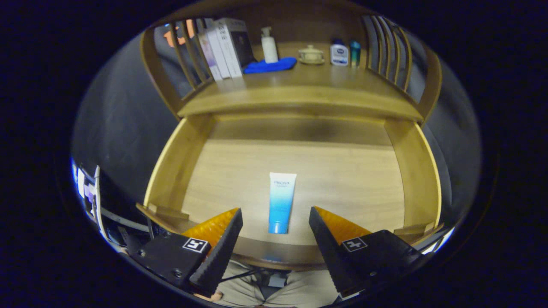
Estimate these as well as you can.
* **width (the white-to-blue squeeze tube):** 3.9 cm
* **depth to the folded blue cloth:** 32.0 cm
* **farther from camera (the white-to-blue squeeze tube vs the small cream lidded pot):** The small cream lidded pot
